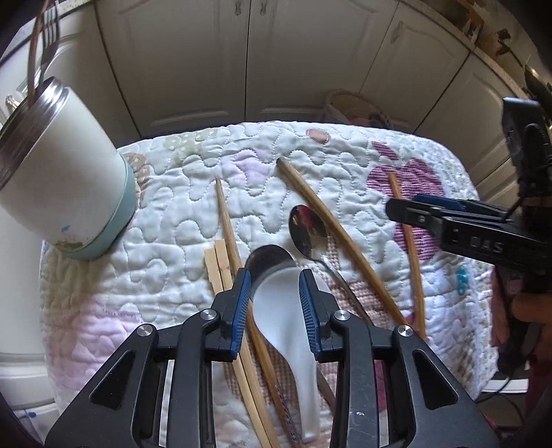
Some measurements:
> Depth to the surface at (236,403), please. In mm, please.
108 mm from the camera.
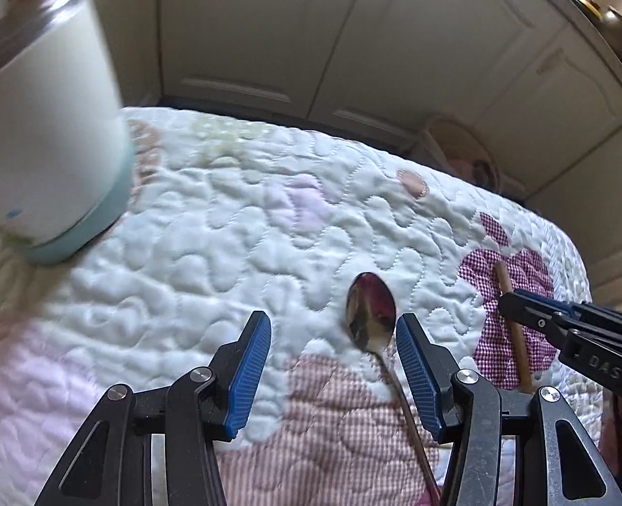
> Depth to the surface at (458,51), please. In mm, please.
517 mm from the camera.
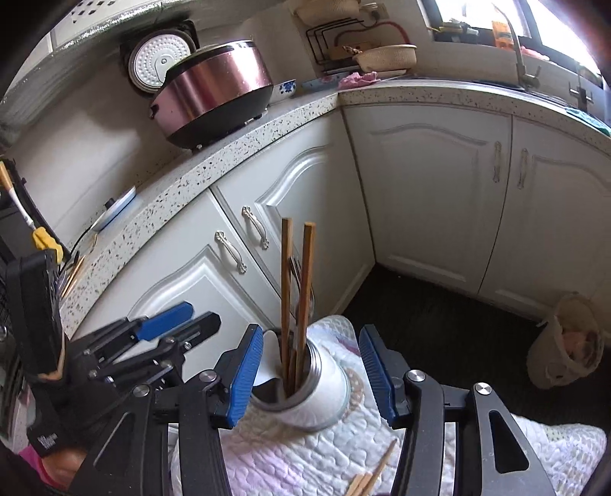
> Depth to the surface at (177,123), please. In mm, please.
393 mm from the camera.
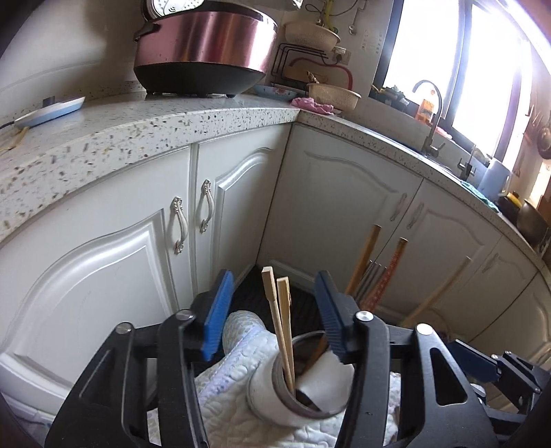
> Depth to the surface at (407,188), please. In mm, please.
568 mm from the camera.
